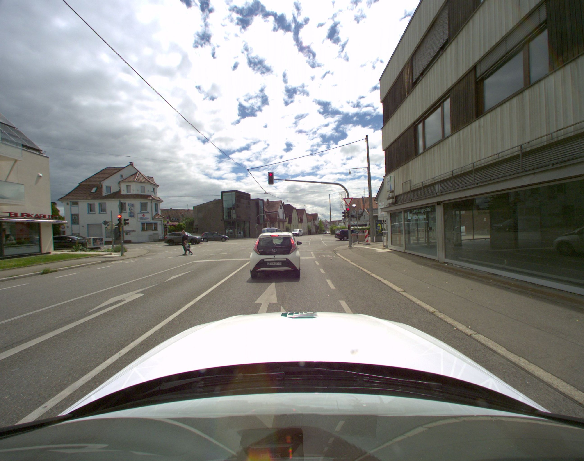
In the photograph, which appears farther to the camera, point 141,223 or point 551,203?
point 141,223

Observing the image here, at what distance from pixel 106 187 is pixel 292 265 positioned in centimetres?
4423

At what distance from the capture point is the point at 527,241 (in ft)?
42.8

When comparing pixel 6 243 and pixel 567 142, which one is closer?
pixel 567 142

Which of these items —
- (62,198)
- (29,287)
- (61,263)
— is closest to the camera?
(29,287)

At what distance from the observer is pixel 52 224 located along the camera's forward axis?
1688 centimetres

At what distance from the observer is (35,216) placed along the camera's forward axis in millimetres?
15763

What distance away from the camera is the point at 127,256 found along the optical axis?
1715 centimetres

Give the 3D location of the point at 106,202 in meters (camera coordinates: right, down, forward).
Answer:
(-31.21, -4.35, 36.03)

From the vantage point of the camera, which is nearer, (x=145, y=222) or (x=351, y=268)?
(x=351, y=268)

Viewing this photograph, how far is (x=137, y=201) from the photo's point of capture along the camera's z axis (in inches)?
1447

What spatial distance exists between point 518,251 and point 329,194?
51638 mm

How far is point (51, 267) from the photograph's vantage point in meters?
11.1

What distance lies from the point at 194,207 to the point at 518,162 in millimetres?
61598

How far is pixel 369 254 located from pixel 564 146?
8388mm

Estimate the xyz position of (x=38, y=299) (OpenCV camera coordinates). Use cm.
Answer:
(-673, 180, 570)

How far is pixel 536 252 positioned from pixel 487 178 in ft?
17.4

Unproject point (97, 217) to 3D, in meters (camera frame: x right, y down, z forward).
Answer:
(-32.65, -1.88, 35.90)

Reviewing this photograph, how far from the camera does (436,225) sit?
342 inches

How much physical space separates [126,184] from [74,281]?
3616 cm

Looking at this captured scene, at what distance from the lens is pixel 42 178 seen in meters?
16.3

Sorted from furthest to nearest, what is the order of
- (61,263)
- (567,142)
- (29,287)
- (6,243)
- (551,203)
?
(6,243) → (61,263) → (551,203) → (29,287) → (567,142)

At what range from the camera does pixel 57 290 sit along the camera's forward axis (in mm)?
6586
